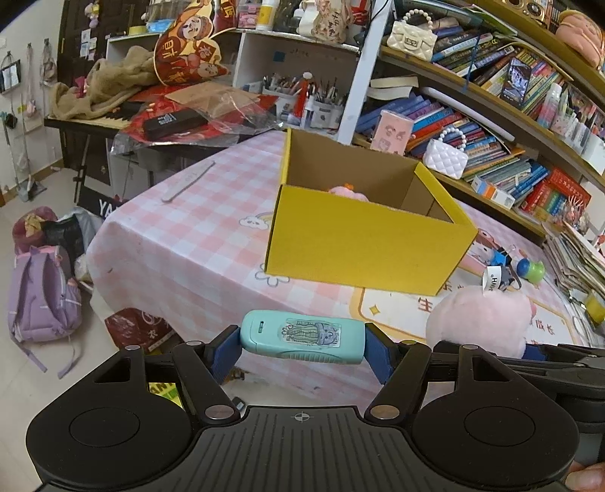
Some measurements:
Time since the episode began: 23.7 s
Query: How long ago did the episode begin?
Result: 23.7 s ago
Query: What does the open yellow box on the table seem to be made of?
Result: It seems to be made of cardboard.
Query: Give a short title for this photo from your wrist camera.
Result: Gripper over a cluttered desk
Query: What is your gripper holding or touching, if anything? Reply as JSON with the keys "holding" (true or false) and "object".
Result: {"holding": true, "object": "teal case with a printed picture on it"}
Query: The surface at x=457, y=88 or the teal case at pixel x=302, y=334, farther from camera?
Result: the surface at x=457, y=88
